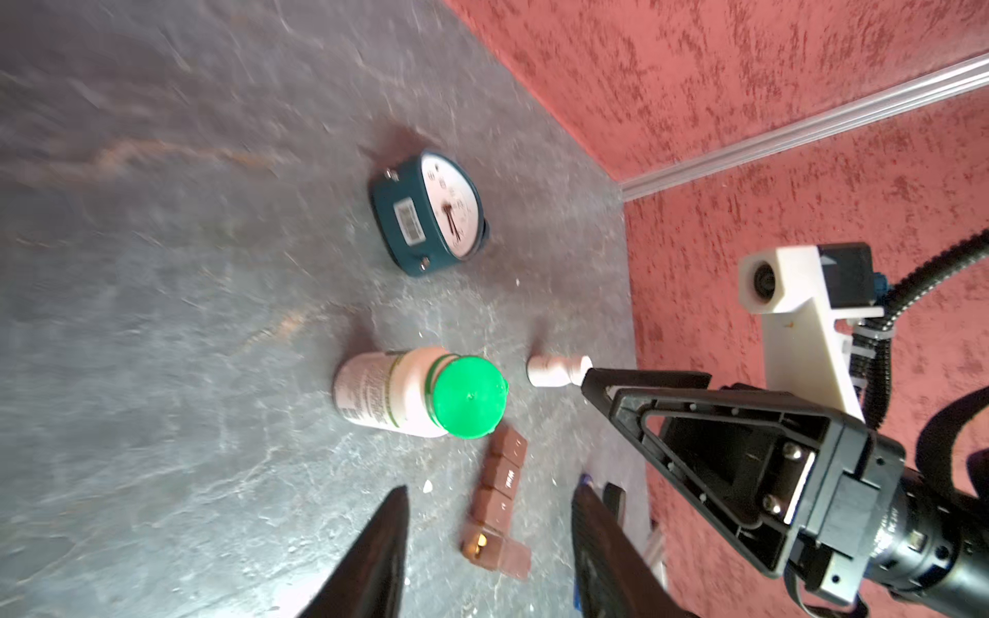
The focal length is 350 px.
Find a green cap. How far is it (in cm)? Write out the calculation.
Position in the image: (472, 387)
Edge pixels: (434, 385), (504, 409)
Span in the image = sqrt((504 - 434)**2 + (409 - 385)**2) = 74 px
Actual span ~ 3.9 cm
Depth = focal length * actual span / span in the image = 350 * 3.9 / 74 = 18.4 cm
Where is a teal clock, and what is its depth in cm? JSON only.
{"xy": [424, 194], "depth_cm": 25.4}
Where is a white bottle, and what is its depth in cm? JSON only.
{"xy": [427, 391], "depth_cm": 18.7}
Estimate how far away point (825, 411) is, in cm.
13.5
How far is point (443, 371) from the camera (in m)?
0.18
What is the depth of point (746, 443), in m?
0.16
